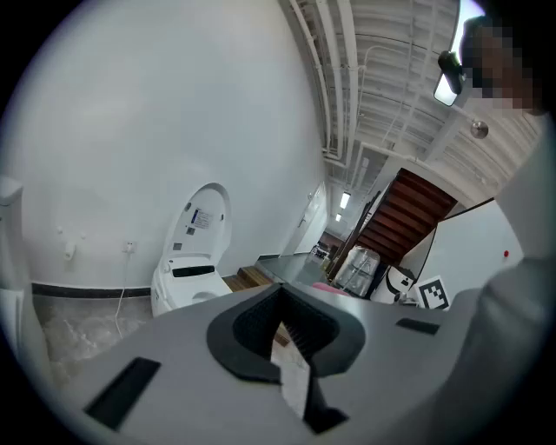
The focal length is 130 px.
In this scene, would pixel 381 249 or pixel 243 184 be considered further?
pixel 381 249

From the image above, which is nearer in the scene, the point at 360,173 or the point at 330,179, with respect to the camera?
the point at 360,173

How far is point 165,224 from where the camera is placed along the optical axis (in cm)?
66.7

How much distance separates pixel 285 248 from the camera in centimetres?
279.3

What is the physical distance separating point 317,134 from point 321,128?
145 mm

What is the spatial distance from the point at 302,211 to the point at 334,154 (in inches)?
50.35

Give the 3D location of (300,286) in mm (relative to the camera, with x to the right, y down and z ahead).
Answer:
(18, 53, 99)

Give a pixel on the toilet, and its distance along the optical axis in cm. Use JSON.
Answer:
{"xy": [195, 253], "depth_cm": 71.0}

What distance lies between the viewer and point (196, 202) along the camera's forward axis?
642mm

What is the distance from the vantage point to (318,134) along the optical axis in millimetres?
1766

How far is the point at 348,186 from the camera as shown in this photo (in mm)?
2975

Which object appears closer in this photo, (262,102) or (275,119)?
(262,102)

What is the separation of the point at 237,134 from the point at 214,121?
0.666 feet

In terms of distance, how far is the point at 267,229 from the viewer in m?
1.79

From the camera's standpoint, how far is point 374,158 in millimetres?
1920

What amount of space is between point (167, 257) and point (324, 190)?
3546 millimetres

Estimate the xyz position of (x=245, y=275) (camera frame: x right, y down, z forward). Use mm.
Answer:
(-422, 699, 1612)

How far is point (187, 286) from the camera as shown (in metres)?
0.55
